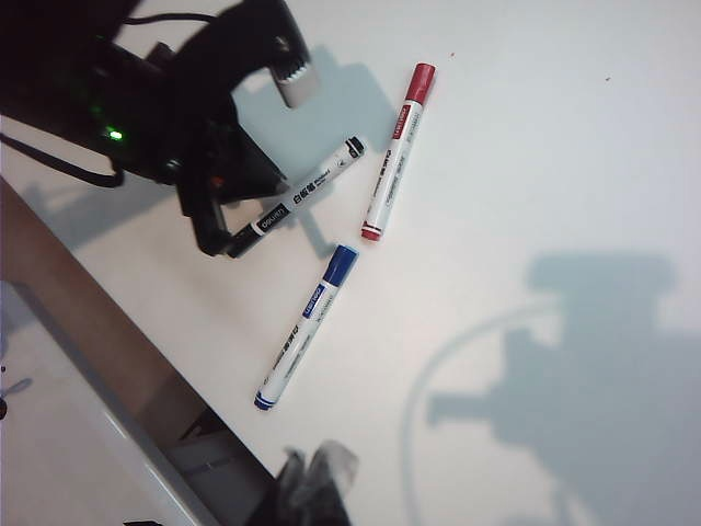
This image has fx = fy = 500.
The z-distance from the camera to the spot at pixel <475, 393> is 368 mm.
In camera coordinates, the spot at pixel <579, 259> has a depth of 361 mm.
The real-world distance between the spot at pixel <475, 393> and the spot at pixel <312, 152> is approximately 233 mm.
